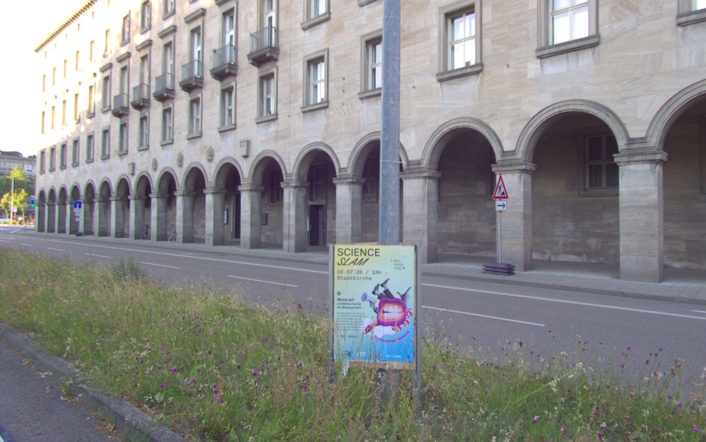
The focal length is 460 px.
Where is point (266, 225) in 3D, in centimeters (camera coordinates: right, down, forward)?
(-539, 29, 2890)

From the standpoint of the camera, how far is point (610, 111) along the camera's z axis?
1253 centimetres

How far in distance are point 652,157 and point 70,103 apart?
48890 millimetres

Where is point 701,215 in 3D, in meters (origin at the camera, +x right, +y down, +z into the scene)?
(10.68, -0.17, 13.93)

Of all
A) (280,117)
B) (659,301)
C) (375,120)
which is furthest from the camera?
(280,117)

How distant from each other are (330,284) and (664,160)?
30.8 feet

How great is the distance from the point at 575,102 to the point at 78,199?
45444mm

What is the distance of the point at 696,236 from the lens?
552 inches

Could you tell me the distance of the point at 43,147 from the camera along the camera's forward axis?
166 feet

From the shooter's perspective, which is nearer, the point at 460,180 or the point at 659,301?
the point at 659,301

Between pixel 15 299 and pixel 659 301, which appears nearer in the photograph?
pixel 15 299

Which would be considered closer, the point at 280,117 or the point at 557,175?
the point at 557,175

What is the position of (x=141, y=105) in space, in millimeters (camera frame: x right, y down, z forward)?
(-14694, -7812, 32340)

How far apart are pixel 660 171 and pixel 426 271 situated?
7.08 metres

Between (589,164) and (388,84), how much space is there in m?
15.3

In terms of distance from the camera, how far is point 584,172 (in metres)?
16.2

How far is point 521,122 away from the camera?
46.7 feet

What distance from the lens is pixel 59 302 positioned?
6.98 meters

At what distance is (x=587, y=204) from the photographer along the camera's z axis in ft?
53.0

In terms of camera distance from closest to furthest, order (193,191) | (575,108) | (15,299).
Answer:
(15,299)
(575,108)
(193,191)

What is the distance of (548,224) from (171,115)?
2413 cm

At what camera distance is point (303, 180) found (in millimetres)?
22046

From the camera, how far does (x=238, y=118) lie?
25094mm
